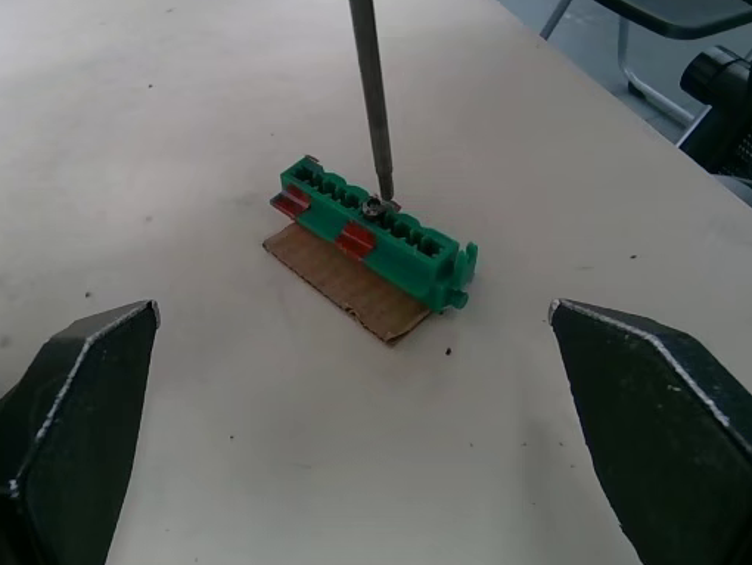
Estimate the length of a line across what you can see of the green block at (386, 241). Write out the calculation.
Physical size: about 4.8 cm
Endpoints: (282, 186), (467, 284)
Apparent size = sqrt((467 - 282)^2 + (284 - 186)^2) = 209 px
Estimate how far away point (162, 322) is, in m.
0.128
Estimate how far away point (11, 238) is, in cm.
15.0
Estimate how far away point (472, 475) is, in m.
0.100
